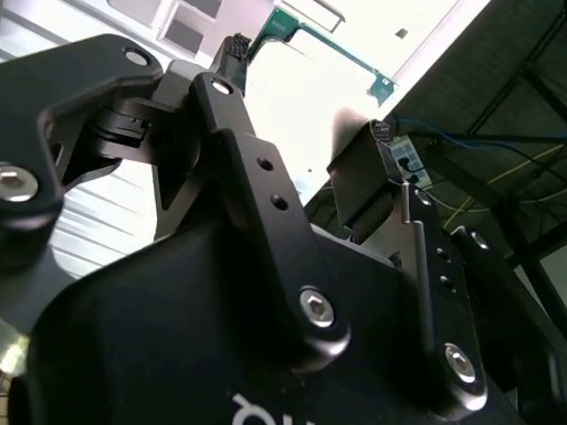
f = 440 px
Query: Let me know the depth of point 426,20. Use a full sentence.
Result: From the lens, point 426,20 is about 35.4 cm away.
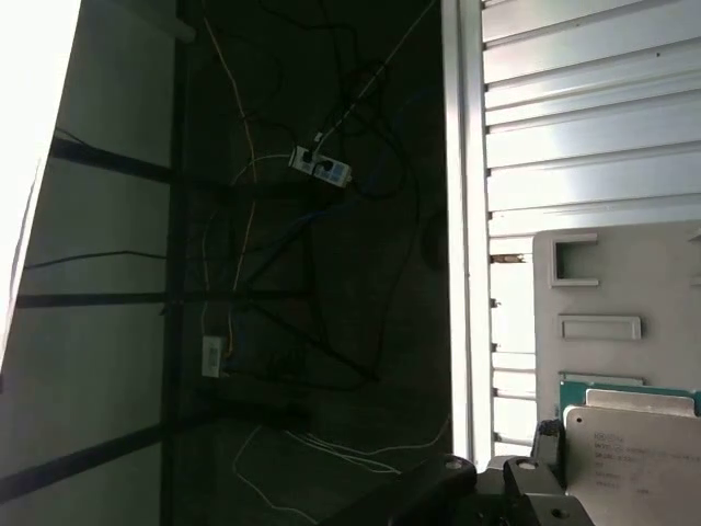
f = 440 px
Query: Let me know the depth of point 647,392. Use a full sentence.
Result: From the lens, point 647,392 is about 13.7 cm away.
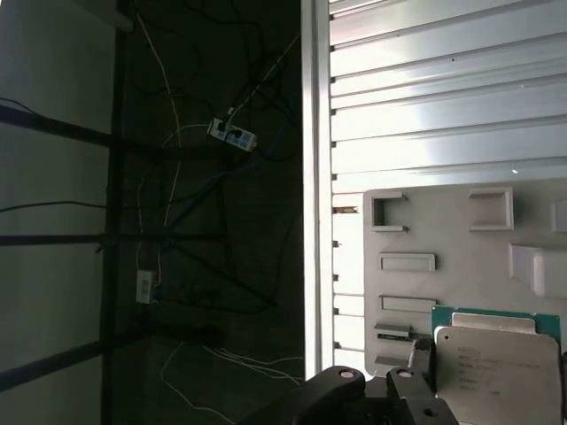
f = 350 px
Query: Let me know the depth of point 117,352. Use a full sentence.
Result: From the lens, point 117,352 is about 153.1 cm away.
